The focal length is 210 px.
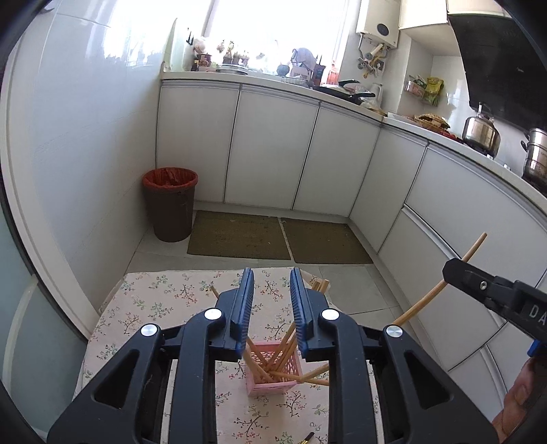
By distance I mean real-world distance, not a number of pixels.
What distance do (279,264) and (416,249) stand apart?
64.8 centimetres

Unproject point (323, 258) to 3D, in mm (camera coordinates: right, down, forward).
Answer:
(262, 185, 1080)

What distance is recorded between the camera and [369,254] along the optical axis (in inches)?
46.18

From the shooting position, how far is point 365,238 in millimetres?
1220

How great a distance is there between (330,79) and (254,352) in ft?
5.76

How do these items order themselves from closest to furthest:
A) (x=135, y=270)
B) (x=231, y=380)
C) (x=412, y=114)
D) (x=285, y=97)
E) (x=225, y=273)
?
1. (x=231, y=380)
2. (x=225, y=273)
3. (x=135, y=270)
4. (x=285, y=97)
5. (x=412, y=114)

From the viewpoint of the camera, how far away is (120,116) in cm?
51.6

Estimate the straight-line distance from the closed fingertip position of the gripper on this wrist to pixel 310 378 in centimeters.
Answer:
20.6

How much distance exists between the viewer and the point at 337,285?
0.94 m

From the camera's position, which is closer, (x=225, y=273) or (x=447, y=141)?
(x=225, y=273)

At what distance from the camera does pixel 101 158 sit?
46.9 cm

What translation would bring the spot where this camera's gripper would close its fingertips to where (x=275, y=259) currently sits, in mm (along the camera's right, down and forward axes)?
(8, 139, 875)

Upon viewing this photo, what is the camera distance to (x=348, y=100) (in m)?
1.02

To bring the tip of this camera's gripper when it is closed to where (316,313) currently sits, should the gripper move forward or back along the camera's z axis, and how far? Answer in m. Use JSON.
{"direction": "back", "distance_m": 0.047}

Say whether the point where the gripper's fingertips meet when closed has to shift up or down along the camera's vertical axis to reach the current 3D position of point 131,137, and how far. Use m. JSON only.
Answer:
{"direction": "up", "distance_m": 0.371}

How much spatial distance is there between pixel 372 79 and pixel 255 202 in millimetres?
1405

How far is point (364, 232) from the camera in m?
1.18

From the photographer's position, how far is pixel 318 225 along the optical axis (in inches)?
53.01

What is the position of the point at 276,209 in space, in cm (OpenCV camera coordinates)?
(1.9, -8.7, 128.0)

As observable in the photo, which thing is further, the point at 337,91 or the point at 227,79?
the point at 337,91

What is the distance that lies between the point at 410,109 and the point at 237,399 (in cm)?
183.6

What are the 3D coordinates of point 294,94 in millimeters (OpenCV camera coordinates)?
(100, -631, 895)

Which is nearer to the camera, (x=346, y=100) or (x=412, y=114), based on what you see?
(x=346, y=100)

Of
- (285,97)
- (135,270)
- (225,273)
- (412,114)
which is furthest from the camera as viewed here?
(412,114)

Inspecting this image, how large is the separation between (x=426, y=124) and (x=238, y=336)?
147.8 centimetres

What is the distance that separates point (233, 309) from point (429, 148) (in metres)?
1.01

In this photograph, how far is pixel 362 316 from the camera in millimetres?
794
